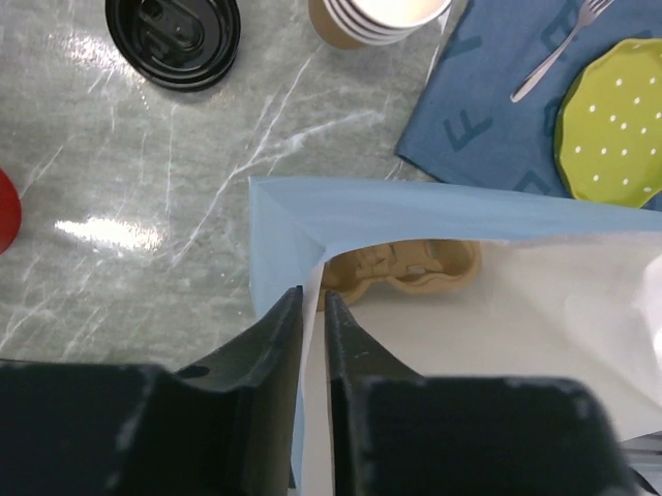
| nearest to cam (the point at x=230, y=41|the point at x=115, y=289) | the point at x=230, y=41 |
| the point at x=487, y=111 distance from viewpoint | 42 cm |
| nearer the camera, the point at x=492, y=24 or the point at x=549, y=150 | the point at x=492, y=24 |
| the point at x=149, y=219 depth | 37 cm |
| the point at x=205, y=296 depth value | 40 cm |
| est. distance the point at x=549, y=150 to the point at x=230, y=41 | 37 cm |
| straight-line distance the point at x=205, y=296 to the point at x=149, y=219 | 9 cm |
